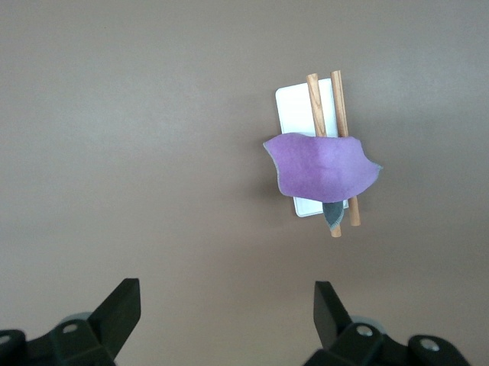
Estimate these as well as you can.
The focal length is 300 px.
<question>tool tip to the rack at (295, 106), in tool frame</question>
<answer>Right by 9.6 cm; up by 17.2 cm; forward by 37.9 cm.</answer>
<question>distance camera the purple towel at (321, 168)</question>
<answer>About 42.0 cm.</answer>
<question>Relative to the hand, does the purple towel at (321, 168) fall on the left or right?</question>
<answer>Right.</answer>
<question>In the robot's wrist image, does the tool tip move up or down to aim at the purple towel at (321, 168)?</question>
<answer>Up.</answer>
